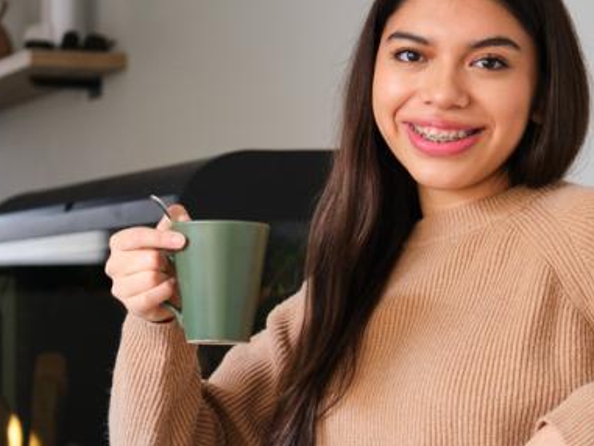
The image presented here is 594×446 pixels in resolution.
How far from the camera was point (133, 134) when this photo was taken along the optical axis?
11.7 feet

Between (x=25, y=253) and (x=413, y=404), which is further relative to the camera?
(x=25, y=253)

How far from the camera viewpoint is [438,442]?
1.38 m

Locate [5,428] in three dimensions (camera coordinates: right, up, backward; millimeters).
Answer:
(-528, -372, -2882)

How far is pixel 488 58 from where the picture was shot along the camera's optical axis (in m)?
1.49

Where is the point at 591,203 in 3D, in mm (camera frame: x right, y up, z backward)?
(258, 17, -1405)

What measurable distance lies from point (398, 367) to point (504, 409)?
4.7 inches

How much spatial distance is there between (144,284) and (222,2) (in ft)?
6.34

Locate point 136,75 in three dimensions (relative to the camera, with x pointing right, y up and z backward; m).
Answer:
(-0.36, 0.33, -3.57)

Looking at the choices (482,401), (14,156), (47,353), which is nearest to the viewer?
(482,401)

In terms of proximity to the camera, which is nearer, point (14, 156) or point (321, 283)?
point (321, 283)

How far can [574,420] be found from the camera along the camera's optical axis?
4.01 ft

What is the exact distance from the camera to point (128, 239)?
1.29 metres

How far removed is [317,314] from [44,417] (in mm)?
1289

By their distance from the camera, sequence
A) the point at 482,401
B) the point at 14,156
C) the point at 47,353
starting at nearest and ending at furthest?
the point at 482,401, the point at 47,353, the point at 14,156

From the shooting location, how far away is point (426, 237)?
1.56 metres

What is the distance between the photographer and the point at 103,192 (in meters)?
2.51

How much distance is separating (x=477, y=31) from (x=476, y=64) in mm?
31

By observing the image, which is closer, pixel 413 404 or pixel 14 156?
pixel 413 404

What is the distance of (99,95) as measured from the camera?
3.79 m

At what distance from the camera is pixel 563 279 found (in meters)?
1.38

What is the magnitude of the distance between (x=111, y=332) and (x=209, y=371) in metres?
0.31

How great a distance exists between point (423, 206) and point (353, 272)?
11cm
